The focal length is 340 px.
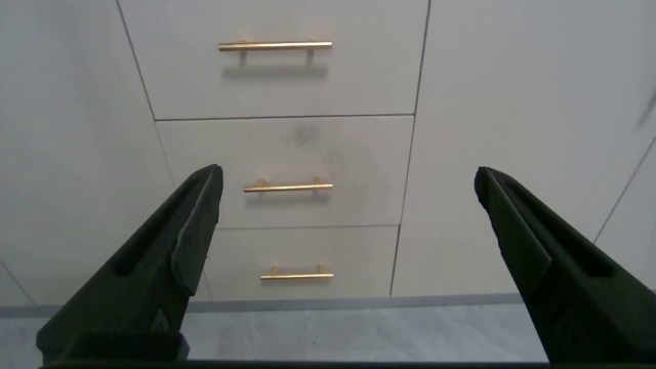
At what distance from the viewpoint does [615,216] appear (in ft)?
2.088

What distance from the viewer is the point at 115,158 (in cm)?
55.3

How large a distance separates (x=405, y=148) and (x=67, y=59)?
0.510m

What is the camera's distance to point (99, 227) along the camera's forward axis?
64.1 cm

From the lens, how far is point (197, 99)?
49.6 centimetres

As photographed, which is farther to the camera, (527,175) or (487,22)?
(527,175)

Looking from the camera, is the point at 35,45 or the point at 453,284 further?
the point at 453,284

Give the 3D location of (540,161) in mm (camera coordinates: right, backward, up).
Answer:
(371, -578, 41)

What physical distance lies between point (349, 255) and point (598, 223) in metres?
0.496

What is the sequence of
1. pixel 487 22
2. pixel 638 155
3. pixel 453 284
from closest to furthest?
pixel 487 22
pixel 638 155
pixel 453 284

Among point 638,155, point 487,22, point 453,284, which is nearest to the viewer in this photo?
point 487,22

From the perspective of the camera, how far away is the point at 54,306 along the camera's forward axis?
0.798 m

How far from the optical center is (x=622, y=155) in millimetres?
572

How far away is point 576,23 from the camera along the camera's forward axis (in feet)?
1.468

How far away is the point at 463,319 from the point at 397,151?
48.5 centimetres

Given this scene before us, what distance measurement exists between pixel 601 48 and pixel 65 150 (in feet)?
2.712

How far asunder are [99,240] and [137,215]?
0.116m

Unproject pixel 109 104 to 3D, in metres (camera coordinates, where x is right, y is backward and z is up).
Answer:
(-0.324, -0.498, 0.121)

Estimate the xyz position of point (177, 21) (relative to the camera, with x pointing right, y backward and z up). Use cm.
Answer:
(-19.3, -43.3, 21.3)

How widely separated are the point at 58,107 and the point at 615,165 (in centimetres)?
91.6

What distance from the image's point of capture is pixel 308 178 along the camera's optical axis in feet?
1.917

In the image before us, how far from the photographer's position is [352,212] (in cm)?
62.8

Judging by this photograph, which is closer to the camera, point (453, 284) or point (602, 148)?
point (602, 148)
